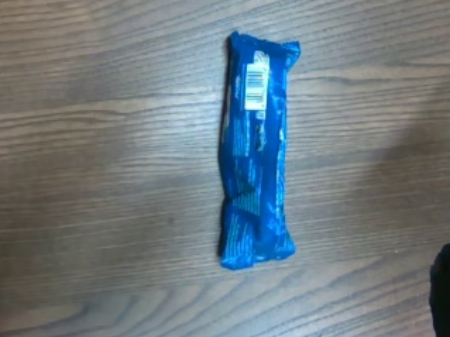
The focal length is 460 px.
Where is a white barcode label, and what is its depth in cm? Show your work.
Location: (256, 69)
Endpoints: (254, 109), (258, 61)
Apparent size = sqrt((258 - 254)**2 + (109 - 61)**2) = 48 px
Real size ~ 3.9 cm
Depth = focal length * real size / apparent size = 460 * 3.9 / 48 = 37.4 cm
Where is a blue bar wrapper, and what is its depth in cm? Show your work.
Location: (256, 240)
Endpoints: (255, 262), (261, 39)
Apparent size = sqrt((261 - 255)**2 + (262 - 39)**2) = 223 px
Real size ~ 18.1 cm
Depth = focal length * real size / apparent size = 460 * 18.1 / 223 = 37.3 cm
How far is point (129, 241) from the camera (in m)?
0.38
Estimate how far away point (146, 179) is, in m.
0.39
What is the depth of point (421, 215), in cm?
39.7
